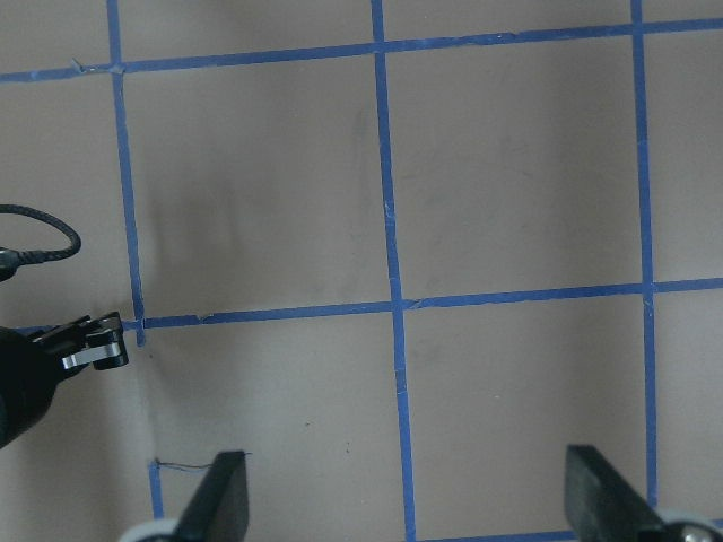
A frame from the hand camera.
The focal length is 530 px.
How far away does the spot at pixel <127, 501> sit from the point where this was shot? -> about 51.4 cm
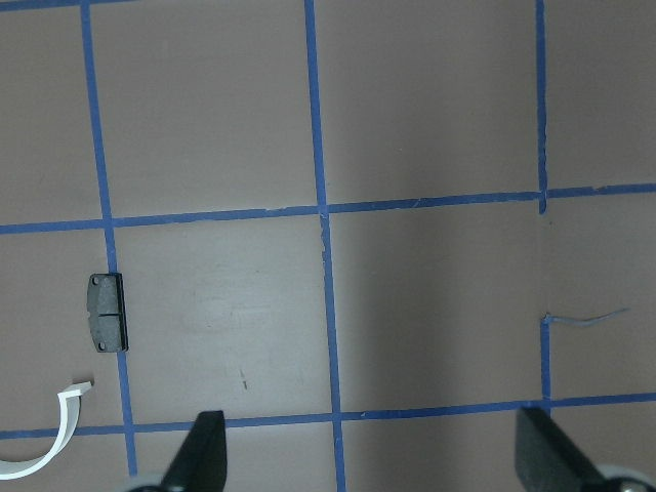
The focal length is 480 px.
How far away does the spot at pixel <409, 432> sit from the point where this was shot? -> about 54.5 cm
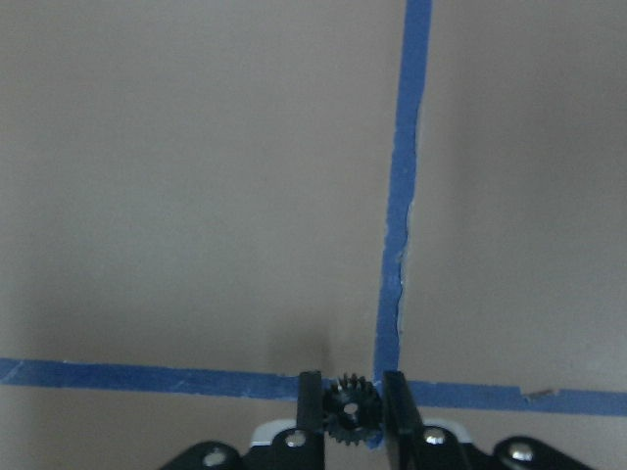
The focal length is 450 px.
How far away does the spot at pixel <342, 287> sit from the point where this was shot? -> about 17.3 cm
